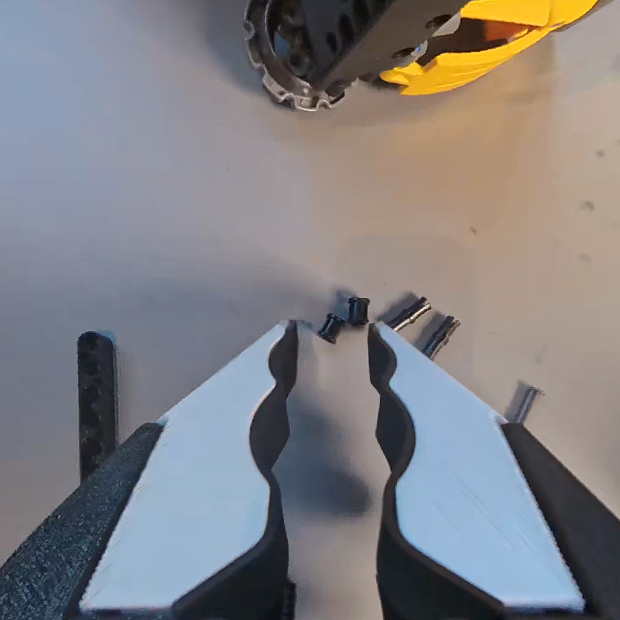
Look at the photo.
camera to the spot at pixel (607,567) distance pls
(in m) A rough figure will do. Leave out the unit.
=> 0.06
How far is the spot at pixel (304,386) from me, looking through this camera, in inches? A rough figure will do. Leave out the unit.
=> 6
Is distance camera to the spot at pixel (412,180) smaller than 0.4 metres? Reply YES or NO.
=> YES.
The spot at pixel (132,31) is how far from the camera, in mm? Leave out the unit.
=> 185
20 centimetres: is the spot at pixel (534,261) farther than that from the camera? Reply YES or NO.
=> NO.
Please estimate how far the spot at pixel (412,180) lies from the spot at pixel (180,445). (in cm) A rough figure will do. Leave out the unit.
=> 13
